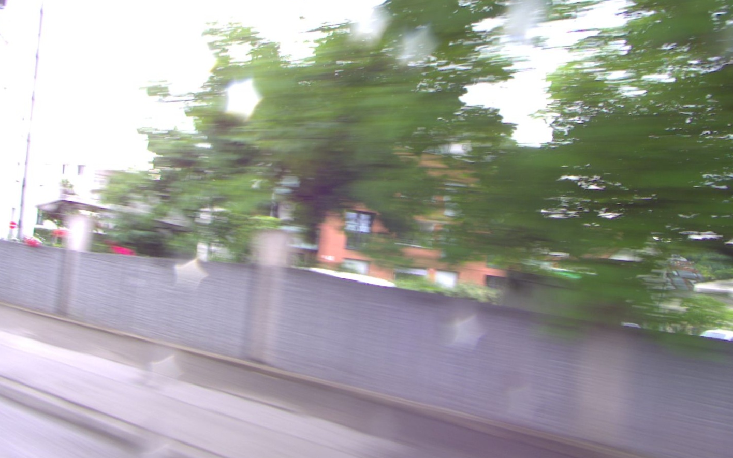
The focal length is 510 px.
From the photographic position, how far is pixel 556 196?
4458mm

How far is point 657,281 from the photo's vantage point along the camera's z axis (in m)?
4.27

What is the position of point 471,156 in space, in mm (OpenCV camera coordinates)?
(1152, -759, 5789)

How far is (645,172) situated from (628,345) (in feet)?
4.85

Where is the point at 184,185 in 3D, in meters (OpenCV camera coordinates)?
(-3.07, -0.71, 8.54)

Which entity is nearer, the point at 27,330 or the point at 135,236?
the point at 27,330

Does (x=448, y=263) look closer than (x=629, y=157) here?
No

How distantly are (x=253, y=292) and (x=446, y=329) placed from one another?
2512 millimetres

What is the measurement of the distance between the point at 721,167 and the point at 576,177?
3.29ft

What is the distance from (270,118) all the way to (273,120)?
3 cm

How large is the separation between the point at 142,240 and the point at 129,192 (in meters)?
1.35

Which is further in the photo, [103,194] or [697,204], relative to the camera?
[103,194]

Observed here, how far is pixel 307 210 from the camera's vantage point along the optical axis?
8.94m

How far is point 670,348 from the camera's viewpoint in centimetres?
410

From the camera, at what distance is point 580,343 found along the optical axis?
480 cm

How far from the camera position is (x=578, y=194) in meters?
4.49

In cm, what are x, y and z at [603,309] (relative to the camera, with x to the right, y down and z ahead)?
(214, 71, 471)

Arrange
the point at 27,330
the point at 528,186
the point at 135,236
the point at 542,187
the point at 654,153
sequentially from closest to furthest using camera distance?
the point at 654,153 < the point at 542,187 < the point at 528,186 < the point at 27,330 < the point at 135,236

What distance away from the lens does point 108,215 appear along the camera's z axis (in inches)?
388

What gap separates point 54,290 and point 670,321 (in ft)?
27.7

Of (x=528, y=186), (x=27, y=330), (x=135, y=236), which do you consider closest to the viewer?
(x=528, y=186)

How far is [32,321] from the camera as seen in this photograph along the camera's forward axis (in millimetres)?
7267

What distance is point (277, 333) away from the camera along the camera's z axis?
6211 millimetres
